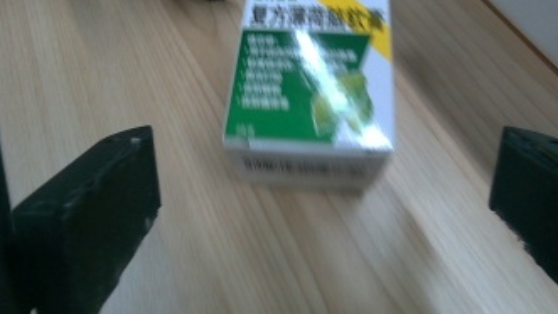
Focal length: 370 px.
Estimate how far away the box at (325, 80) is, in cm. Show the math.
Real size: about 5.3 cm
Edges: (233, 77), (392, 83)
Apparent size = sqrt((392 - 233)^2 + (83 - 77)^2) = 159 px
Distance from the camera = focal length * real size / apparent size = 370 * 5.3 / 159 = 12.3 cm
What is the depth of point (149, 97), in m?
0.159
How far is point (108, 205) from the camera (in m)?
0.067
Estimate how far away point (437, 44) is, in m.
0.164
